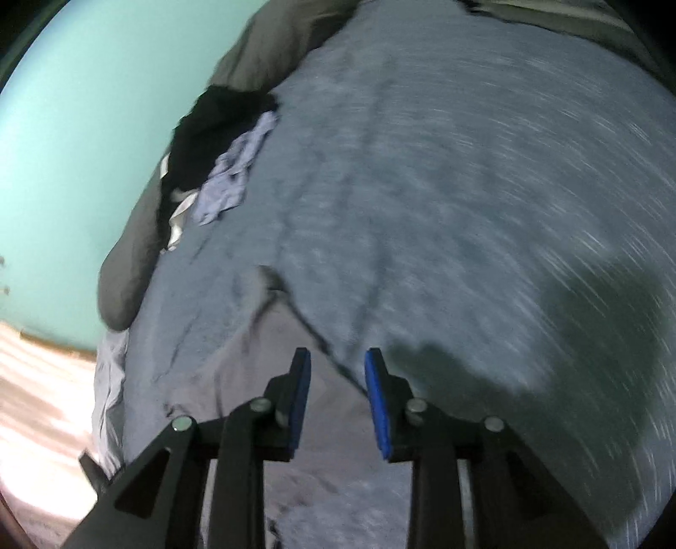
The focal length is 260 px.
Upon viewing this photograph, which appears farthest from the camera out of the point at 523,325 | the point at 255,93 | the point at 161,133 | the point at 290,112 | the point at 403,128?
the point at 161,133

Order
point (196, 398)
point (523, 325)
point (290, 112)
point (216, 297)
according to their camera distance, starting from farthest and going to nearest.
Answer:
point (290, 112) → point (216, 297) → point (196, 398) → point (523, 325)

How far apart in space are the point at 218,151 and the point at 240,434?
80.1 cm

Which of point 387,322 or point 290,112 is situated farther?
point 290,112

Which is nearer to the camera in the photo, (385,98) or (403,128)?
(403,128)

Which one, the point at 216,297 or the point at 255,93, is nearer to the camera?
the point at 216,297

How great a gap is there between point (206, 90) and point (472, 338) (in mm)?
993

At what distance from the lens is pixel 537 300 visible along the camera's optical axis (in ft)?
0.330

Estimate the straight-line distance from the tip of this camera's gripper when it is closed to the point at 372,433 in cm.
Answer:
5.9

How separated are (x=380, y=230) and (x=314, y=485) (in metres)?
0.198

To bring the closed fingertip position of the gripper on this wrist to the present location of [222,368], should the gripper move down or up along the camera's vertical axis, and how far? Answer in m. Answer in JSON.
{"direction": "down", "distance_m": 0.052}

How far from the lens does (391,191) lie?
193mm

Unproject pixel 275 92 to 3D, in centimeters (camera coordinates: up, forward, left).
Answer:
(56.9, 57.2, 17.4)

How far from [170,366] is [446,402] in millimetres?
494

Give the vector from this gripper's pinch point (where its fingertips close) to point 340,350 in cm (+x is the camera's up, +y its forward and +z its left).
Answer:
(-0.6, 5.3, -0.2)

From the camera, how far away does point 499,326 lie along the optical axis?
11.3 cm

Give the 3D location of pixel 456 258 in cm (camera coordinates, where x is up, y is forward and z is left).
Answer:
(1.9, 14.3, -7.2)

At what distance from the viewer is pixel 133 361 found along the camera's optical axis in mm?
799

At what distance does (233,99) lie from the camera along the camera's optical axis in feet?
1.861

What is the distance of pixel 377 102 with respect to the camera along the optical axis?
240mm

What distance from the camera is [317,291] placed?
215 mm

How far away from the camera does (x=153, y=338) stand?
1.917 ft

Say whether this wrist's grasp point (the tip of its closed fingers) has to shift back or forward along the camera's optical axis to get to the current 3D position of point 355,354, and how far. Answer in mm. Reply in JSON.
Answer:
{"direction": "forward", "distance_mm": 45}

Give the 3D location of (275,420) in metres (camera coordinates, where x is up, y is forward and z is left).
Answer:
(-0.042, 0.075, 0.019)

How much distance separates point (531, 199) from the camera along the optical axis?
0.372 feet

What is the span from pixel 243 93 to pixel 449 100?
0.677 metres

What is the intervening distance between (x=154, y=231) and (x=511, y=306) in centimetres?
102.1
